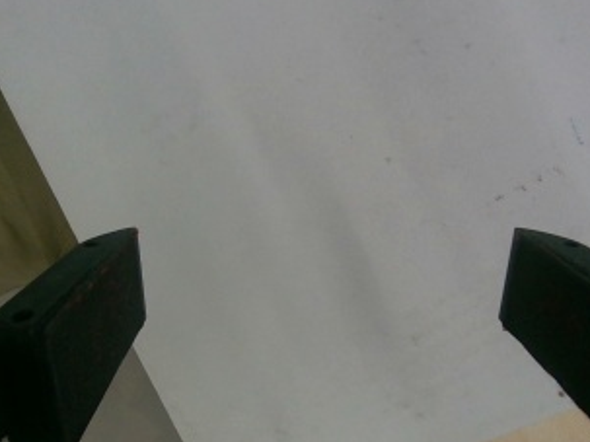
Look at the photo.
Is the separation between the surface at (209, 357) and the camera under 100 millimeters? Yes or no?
no
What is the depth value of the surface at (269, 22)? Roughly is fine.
about 204 millimeters
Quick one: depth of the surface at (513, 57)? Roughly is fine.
about 199 millimeters
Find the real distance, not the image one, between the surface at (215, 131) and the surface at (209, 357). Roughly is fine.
about 117 millimeters
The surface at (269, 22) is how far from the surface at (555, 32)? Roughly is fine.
about 133 millimeters
